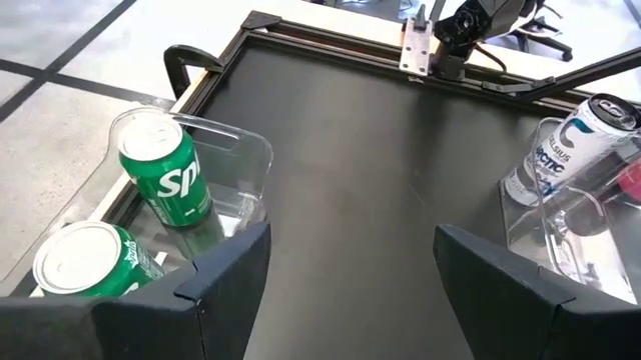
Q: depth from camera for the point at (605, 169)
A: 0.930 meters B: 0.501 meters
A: B
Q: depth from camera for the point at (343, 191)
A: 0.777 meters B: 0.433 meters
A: B
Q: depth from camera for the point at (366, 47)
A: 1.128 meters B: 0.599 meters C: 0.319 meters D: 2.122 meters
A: B
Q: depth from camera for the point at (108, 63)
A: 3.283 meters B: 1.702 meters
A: B
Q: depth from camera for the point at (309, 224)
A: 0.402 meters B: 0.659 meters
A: A
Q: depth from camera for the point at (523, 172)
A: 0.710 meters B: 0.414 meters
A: B
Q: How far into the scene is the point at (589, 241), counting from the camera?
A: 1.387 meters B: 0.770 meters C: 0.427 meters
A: C
